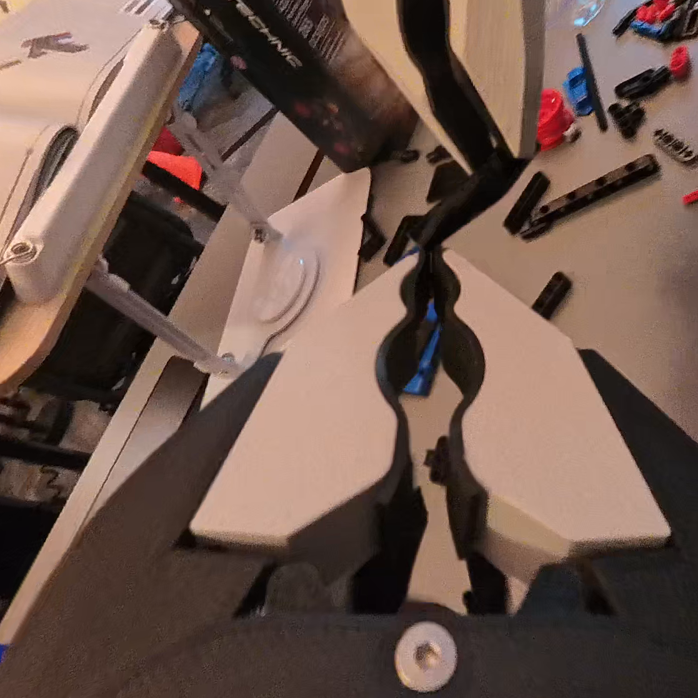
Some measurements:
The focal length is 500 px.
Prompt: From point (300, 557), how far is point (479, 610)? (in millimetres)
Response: 178

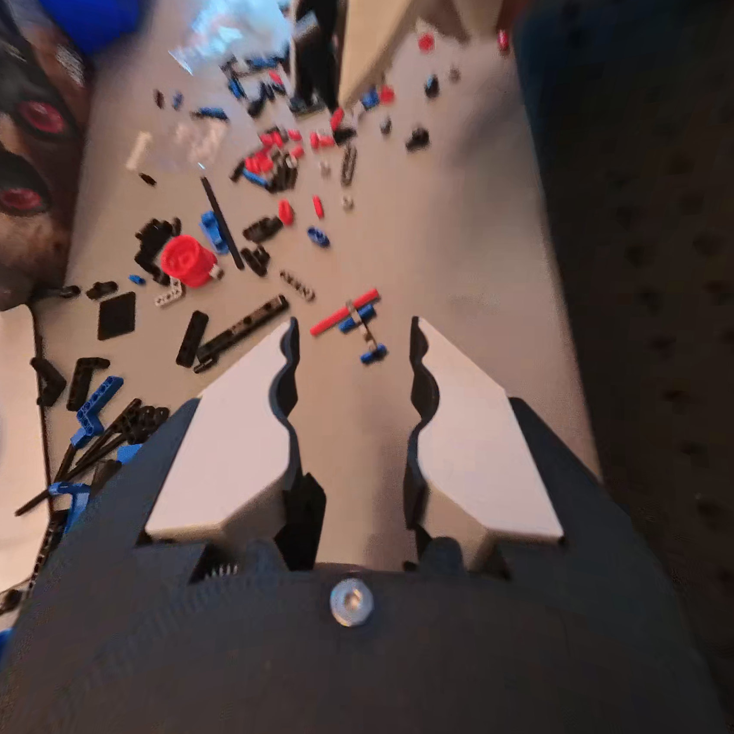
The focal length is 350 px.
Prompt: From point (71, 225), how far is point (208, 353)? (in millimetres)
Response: 211

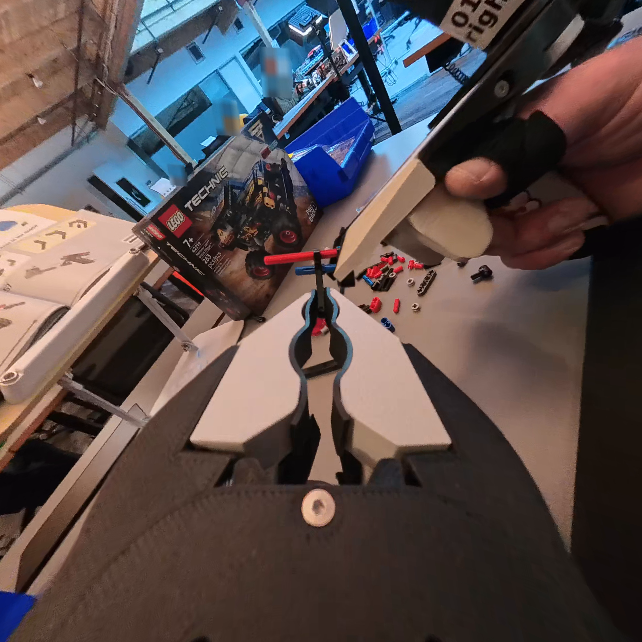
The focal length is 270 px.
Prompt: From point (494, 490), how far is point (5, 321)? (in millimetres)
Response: 400

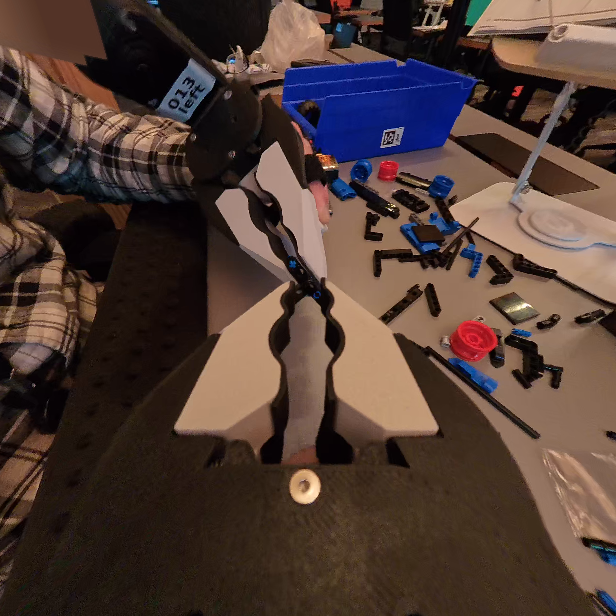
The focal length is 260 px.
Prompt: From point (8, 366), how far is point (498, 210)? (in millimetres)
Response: 534

